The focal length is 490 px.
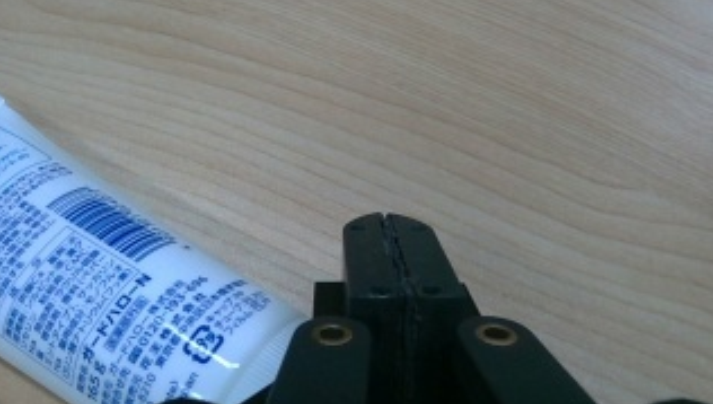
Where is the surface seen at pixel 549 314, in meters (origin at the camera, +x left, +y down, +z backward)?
(-0.053, 0.031, -0.134)

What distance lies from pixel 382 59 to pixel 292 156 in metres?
0.052

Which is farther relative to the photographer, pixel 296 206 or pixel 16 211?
pixel 296 206

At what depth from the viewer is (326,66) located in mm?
174

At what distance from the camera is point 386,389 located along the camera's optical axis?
0.077 m

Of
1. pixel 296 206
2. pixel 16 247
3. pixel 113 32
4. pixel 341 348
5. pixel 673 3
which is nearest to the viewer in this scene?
pixel 341 348

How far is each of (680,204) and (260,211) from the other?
0.129 metres

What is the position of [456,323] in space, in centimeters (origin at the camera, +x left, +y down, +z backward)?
(-1.6, 1.9, -7.7)

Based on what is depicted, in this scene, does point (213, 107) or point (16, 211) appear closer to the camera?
point (16, 211)

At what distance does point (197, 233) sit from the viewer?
0.461 ft

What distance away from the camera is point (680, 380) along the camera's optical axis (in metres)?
0.127

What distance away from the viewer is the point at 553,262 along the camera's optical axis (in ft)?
0.464

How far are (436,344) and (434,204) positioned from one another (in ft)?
0.251

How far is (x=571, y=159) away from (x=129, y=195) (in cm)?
13.9

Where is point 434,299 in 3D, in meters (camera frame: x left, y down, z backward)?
(-0.012, 0.015, -0.076)

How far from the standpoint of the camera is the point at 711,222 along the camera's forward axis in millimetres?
151

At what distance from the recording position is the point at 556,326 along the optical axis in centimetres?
13.2

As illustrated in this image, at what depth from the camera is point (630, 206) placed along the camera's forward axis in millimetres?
152

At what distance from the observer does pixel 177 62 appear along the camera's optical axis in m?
0.173

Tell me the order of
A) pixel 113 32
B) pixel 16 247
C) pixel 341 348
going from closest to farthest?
1. pixel 341 348
2. pixel 16 247
3. pixel 113 32

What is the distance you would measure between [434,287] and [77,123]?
13.6 centimetres

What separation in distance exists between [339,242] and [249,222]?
27mm

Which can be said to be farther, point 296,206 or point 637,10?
point 637,10
